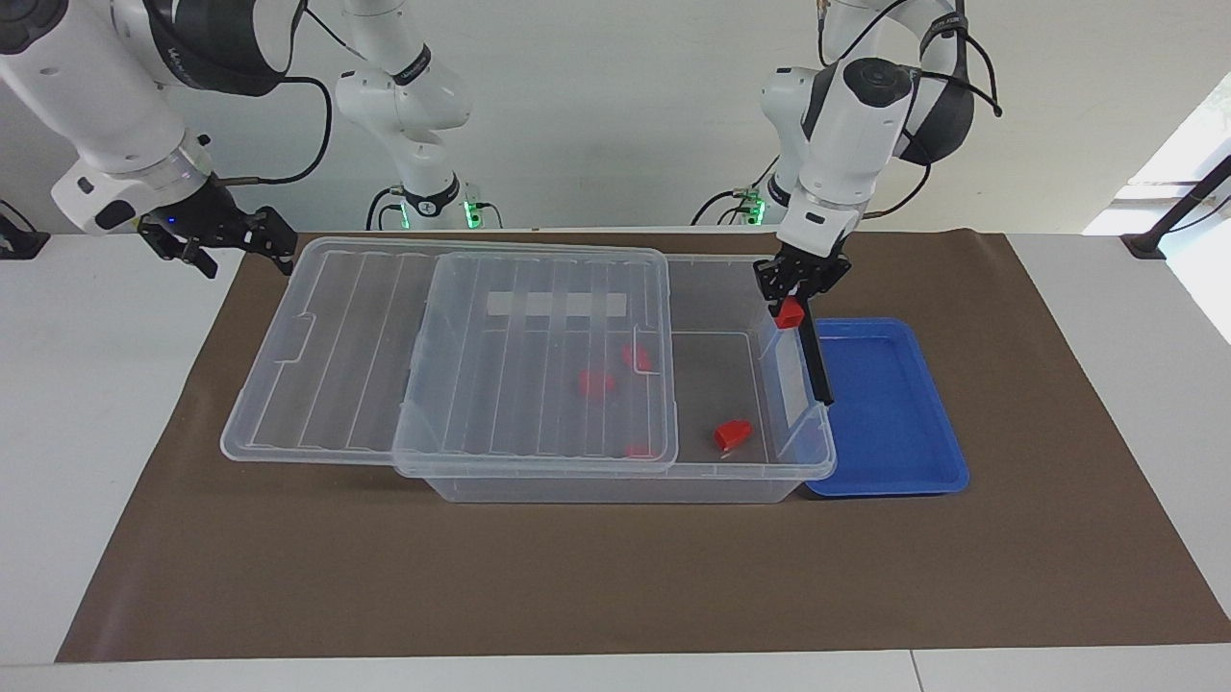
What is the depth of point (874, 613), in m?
0.818
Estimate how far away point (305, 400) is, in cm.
79.1
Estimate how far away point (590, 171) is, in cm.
187.6
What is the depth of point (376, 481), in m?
0.919
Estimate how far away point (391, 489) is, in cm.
91.0
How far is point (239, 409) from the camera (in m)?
0.769
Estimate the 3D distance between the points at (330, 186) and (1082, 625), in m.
2.093
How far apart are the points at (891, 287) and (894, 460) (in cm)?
38.6
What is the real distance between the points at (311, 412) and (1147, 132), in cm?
242.7
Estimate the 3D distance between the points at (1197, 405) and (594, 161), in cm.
152.2
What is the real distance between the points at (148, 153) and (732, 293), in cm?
90.3
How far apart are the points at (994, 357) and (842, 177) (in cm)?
66.0
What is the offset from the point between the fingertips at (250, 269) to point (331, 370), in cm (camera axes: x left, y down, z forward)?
-6.1, 12.9, 8.3
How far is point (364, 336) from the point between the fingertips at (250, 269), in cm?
16.8
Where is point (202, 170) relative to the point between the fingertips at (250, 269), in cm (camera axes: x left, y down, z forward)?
-5.0, -7.7, -15.7
